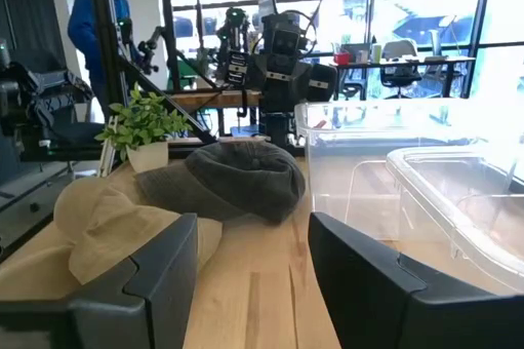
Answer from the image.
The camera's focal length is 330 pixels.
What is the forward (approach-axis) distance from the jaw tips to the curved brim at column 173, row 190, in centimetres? 31.1 centimetres
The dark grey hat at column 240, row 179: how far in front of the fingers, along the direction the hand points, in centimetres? 33.3 centimetres
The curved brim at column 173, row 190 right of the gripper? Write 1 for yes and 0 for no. 0
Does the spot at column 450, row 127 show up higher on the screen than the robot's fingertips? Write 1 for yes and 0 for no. 1
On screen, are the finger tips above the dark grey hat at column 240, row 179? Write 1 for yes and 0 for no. 0
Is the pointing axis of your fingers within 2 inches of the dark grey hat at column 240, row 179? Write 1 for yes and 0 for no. 0
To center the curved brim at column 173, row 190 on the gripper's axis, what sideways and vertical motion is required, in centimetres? left 8.3 centimetres, down 11.7 centimetres
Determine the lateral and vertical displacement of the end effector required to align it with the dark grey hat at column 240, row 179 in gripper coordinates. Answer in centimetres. right 0.6 centimetres, down 11.0 centimetres
